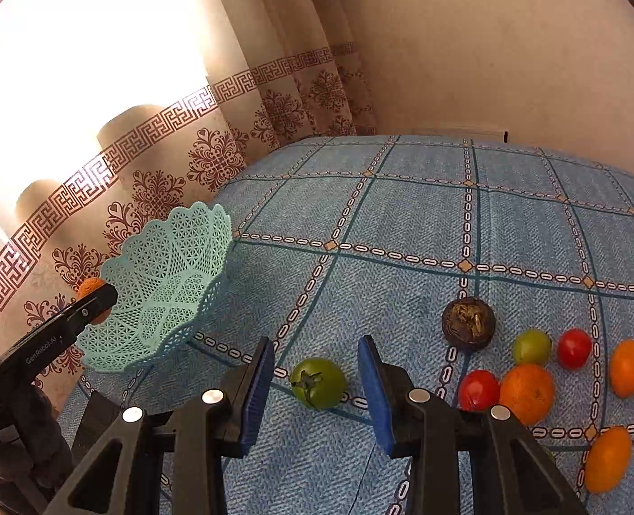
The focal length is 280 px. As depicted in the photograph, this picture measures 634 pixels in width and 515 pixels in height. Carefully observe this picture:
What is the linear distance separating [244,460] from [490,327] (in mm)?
188

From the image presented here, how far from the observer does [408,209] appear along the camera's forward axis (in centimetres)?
27.7

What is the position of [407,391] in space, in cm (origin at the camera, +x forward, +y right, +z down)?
(7.3, 2.7, 4.0)

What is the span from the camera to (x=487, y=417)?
2.18 inches

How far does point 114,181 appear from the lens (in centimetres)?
28.6

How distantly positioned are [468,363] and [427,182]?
0.722 ft

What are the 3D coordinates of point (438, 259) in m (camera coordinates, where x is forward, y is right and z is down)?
(0.226, 0.106, 0.001)

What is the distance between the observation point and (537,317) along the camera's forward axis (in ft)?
0.522

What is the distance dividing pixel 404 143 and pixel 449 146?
0.075 meters

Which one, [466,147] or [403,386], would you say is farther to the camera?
[466,147]

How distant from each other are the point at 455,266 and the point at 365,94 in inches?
41.68

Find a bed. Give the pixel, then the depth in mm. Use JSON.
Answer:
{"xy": [453, 211], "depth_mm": 260}

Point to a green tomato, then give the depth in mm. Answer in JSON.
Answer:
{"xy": [318, 382], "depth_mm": 142}

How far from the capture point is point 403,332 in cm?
19.1

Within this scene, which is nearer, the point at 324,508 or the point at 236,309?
the point at 324,508

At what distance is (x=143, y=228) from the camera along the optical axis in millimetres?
311

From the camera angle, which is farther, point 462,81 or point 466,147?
point 462,81

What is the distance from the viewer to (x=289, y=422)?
160 millimetres

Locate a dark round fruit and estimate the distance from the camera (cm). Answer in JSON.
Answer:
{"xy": [468, 324], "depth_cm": 15.7}

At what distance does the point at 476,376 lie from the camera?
0.437 ft
